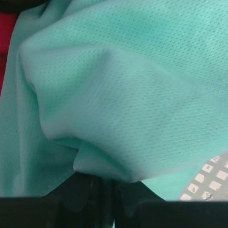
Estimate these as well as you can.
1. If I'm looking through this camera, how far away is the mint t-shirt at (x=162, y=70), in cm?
Approximately 9.9 cm
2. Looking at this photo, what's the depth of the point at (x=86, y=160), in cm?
Approximately 9.8 cm
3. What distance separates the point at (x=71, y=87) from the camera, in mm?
Approximately 96 mm
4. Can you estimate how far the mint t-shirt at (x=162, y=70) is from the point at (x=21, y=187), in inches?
Approximately 3.4 in
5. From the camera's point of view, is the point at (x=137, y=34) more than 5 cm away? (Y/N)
Y
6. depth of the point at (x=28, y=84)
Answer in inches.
Approximately 4.3 in
